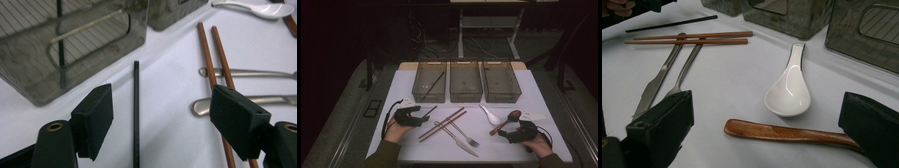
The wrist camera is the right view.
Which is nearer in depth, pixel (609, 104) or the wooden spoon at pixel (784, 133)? It's the wooden spoon at pixel (784, 133).
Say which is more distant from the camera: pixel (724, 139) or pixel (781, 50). I'd go with pixel (781, 50).
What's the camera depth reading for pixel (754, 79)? Its depth is about 18.9 centimeters.
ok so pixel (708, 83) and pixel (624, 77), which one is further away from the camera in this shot Pixel (624, 77) sits farther back.
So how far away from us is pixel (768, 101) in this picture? Maybe 14.4 centimeters.
